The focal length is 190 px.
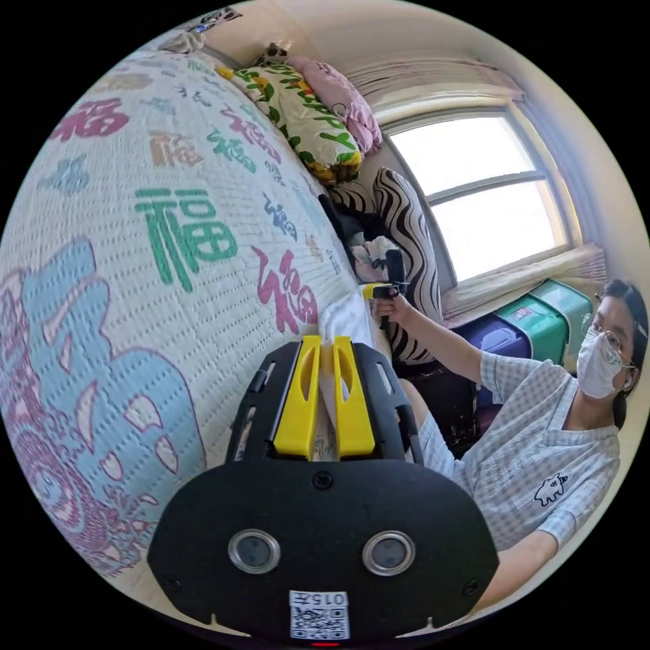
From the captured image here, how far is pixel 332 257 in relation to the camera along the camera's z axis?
18.29 inches

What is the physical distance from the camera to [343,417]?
0.071 meters

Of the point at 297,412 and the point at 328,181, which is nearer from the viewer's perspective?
the point at 297,412

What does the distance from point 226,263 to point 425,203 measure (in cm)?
145.7

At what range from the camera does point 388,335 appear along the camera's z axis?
0.823 metres

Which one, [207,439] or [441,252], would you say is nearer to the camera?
[207,439]

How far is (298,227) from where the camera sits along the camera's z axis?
12.87 inches

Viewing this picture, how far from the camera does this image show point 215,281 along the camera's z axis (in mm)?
143

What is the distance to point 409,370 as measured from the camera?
2.770 feet

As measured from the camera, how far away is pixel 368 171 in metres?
0.947

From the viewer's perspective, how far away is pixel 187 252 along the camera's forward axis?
0.399ft

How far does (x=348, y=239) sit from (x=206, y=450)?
0.731 m

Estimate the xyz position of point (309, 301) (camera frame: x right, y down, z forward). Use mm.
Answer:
(-26, -43, 273)

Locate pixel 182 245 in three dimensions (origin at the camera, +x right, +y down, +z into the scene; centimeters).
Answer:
(-11.8, -7.0, 11.8)

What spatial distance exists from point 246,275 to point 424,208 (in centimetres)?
142.6

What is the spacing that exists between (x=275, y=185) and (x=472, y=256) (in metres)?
1.576

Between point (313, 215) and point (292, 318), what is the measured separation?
1.188 feet

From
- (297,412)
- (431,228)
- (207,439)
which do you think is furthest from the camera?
(431,228)

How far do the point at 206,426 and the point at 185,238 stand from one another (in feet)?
0.482

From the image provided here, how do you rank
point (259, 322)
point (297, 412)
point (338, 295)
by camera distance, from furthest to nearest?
point (338, 295) > point (259, 322) > point (297, 412)

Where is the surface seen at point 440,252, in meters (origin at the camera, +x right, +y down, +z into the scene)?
(0.790, -0.546, 1.119)

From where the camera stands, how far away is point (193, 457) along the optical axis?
3.33 inches

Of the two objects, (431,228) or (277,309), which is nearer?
(277,309)
